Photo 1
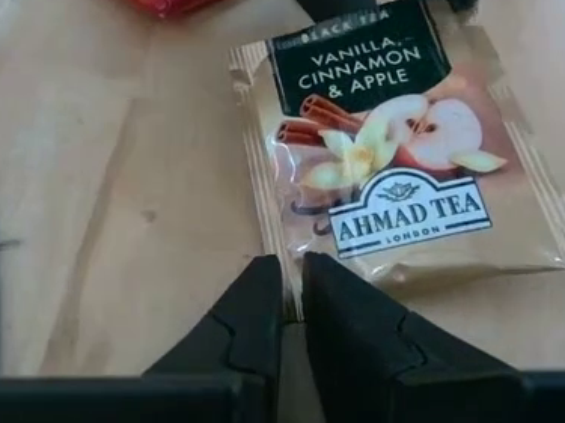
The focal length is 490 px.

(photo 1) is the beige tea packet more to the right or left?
Right.
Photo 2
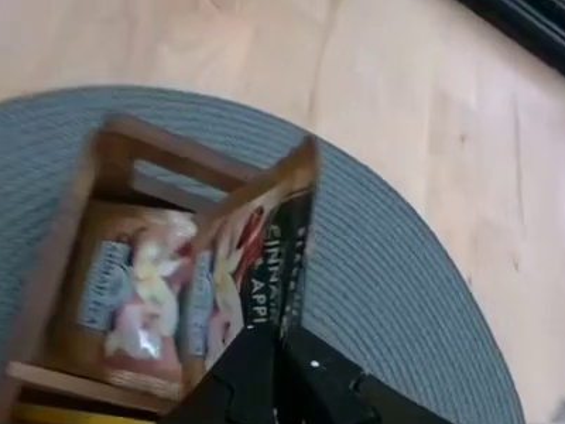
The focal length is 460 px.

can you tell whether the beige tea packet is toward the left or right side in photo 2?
Left.
